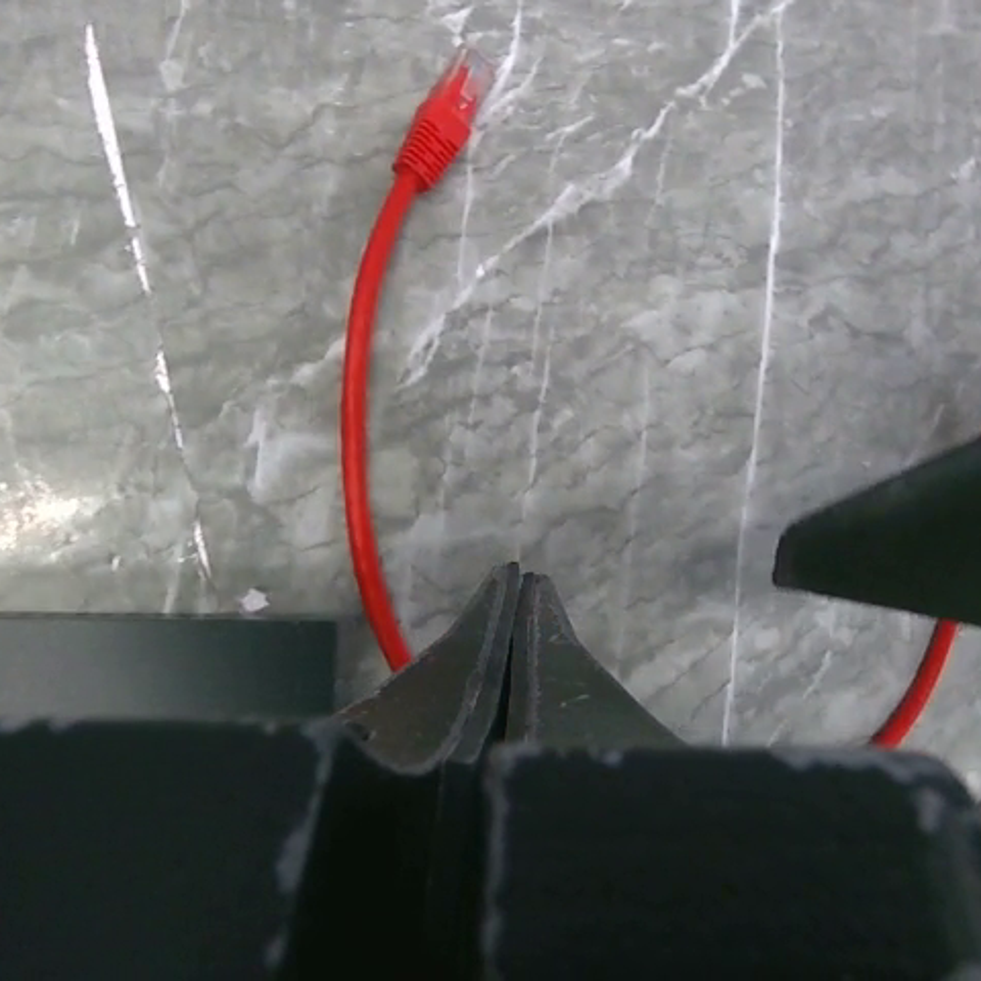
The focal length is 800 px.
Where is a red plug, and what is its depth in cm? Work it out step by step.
Pixel: (438, 137)
Opposite edges: (421, 103), (468, 136)
Size in pixels = √((468 − 421)² + (136 − 103)²) = 57 px
Physical size ≈ 1.4 cm
Distance from the camera = focal length × physical size ÷ size in pixels = 800 × 1.4 ÷ 57 = 19.6 cm
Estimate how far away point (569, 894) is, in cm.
3.0
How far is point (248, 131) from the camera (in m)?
0.20
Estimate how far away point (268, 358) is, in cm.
19.4
